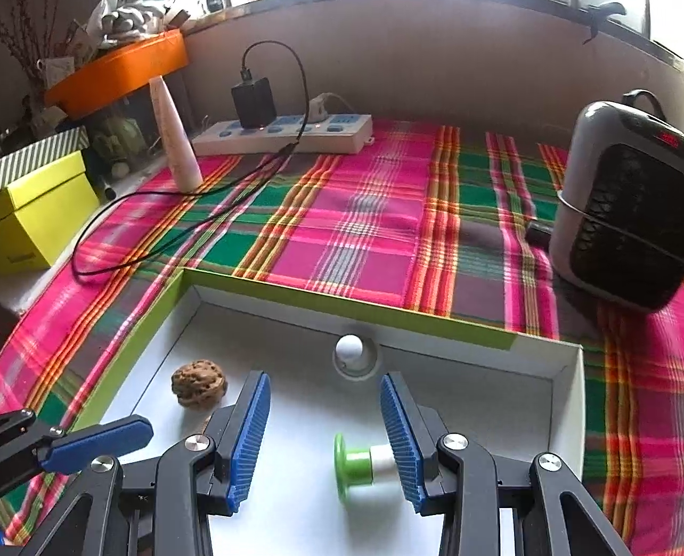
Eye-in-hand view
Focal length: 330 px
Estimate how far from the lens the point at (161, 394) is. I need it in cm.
Looks like 17.2 centimetres.
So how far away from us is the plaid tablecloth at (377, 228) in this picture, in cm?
25.9 centimetres from the camera.
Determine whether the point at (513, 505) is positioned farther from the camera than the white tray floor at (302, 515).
no
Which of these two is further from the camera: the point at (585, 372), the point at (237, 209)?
That would be the point at (237, 209).
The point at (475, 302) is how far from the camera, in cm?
Maybe 20.0 centimetres.
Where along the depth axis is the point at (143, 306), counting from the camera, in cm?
Approximately 23.0 centimetres.
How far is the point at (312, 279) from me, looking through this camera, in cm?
The depth is 22.7 centimetres.
